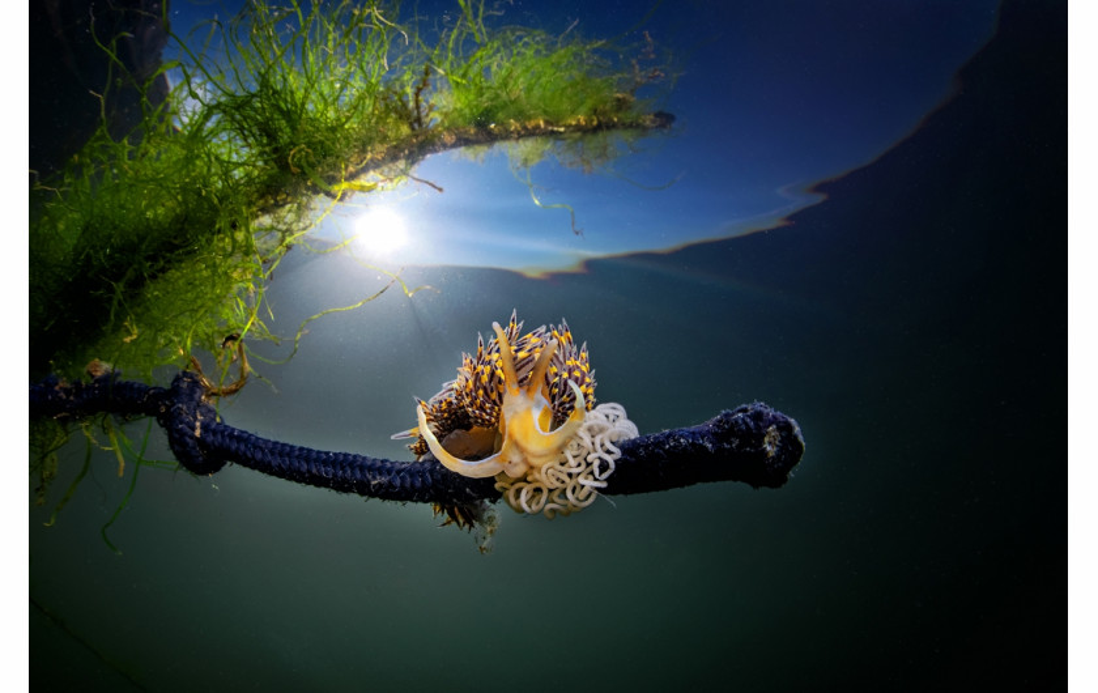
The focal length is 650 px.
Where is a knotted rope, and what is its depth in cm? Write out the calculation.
Pixel: (218, 445)
Edges: (30, 413), (794, 466)
Span in pixels = sqrt((794 - 30)**2 + (466 - 413)**2) = 766 px
Real span ~ 17.0 cm
Distance = focal length * real span / span in pixels = 650 * 17.0 / 766 = 14.4 cm
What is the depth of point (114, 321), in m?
0.178
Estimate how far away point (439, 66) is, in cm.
17.6
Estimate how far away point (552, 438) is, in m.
0.133
